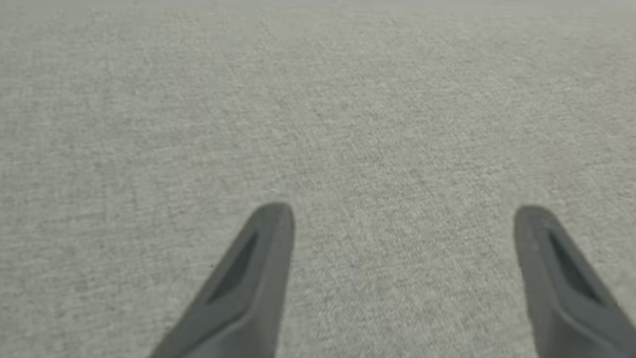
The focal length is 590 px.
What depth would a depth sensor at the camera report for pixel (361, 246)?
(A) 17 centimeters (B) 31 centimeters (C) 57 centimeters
(A)

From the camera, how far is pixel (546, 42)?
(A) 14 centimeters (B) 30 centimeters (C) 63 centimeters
(B)

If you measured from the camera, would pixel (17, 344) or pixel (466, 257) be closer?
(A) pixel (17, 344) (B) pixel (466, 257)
(A)

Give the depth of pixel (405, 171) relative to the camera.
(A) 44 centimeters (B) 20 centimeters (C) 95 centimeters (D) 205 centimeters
(B)

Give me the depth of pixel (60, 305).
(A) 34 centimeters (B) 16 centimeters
(B)

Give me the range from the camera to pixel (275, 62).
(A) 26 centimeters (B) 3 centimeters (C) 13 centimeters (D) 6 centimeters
(A)

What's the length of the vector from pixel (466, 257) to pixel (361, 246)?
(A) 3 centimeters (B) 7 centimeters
(A)

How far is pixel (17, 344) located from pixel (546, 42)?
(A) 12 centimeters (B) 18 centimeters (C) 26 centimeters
(C)

